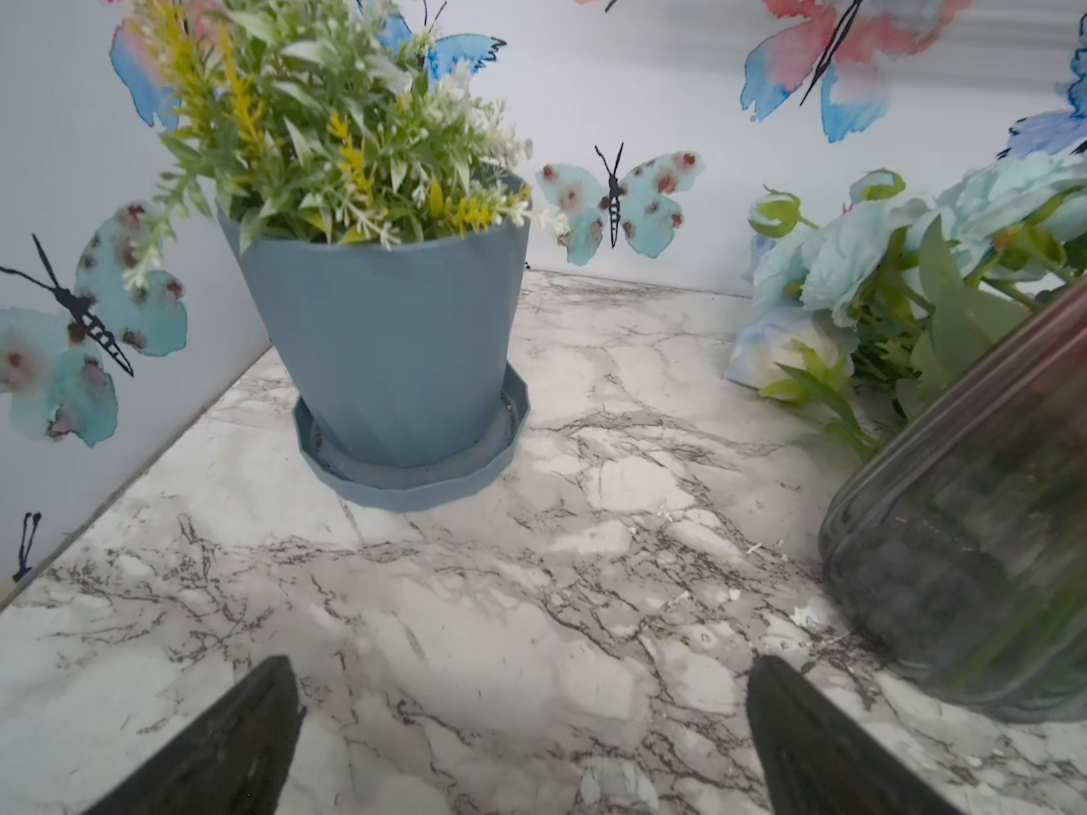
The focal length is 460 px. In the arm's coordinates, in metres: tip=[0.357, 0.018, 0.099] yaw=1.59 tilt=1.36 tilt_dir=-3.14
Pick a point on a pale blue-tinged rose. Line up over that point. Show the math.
Pale blue-tinged rose: pixel (768, 349)
Where the gripper would land: (498, 806)
Error right in the image ≈ 0.168 m
Error up in the image ≈ 0.213 m
Image right, in the arm's axes = (cos(yaw), sin(yaw)) = (cos(1.59), sin(1.59)) = (-0.019, 1.000)
Image up, in the arm's axes = (-sin(yaw), cos(yaw)) = (-1.000, -0.019)
Move = error right × image right + error up × image up = 0.168 × (-0.019, 1.000) + 0.213 × (-1.000, -0.019) = (-0.216, 0.164) m
Goal = tip + move = (0.357, 0.018) + (-0.216, 0.164) = (0.141, 0.182) m
Length of the move = √((-0.216)² + 0.164²) = 0.271 m
Already lined up (within 0.02 m)? 0.271 ≥ 0.02, so no
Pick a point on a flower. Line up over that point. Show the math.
Flower: pixel (776, 210)
Where the gripper would land: (498, 806)
Error right in the image ≈ 0.180 m
Error up in the image ≈ 0.284 m
Image right, in the arm's axes = (cos(yaw), sin(yaw)) = (cos(1.59), sin(1.59)) = (-0.019, 1.000)
Image up, in the arm's axes = (-sin(yaw), cos(yaw)) = (-1.000, -0.019)
Move = error right × image right + error up × image up = 0.180 × (-0.019, 1.000) + 0.284 × (-1.000, -0.019) = (-0.287, 0.175) m
Goal = tip + move = (0.357, 0.018) + (-0.287, 0.175) = (0.070, 0.193) m
Length of the move = √((-0.287)² + 0.175²) = 0.336 m
Already lined up (within 0.02 m)? 0.336 ≥ 0.02, so no
